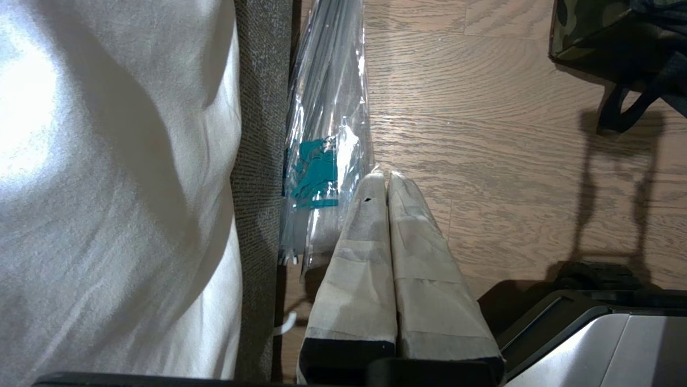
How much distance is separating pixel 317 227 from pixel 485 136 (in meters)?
0.305

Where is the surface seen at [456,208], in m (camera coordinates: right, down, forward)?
(0.182, 0.025, 0.590)

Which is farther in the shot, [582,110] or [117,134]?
[582,110]

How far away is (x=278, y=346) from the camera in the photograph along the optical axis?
0.606 metres

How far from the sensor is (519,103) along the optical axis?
0.580 metres

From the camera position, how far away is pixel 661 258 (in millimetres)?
577

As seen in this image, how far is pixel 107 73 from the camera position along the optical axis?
14.7cm

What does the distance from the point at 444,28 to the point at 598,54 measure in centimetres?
22.0

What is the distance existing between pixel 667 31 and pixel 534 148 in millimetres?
212

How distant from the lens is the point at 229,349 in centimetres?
27.0

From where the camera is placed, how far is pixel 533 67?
57.7 centimetres

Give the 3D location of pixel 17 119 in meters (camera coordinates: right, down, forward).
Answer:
(-0.094, -0.021, 0.108)

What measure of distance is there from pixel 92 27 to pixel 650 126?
28.48 inches

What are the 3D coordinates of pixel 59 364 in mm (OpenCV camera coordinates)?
(-104, 62, 134)

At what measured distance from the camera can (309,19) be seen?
0.566 metres

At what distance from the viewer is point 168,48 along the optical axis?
191 millimetres

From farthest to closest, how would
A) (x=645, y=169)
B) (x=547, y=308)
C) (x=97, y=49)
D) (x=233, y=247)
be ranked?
(x=645, y=169) > (x=547, y=308) > (x=233, y=247) > (x=97, y=49)

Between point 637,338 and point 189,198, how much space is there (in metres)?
0.406

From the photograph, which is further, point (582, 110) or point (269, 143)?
point (582, 110)

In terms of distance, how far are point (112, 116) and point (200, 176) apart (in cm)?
7.7

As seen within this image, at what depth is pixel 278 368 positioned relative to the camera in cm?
60.2

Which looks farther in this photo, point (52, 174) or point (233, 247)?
point (233, 247)

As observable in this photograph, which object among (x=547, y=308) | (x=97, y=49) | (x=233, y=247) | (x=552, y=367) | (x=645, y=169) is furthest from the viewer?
(x=645, y=169)
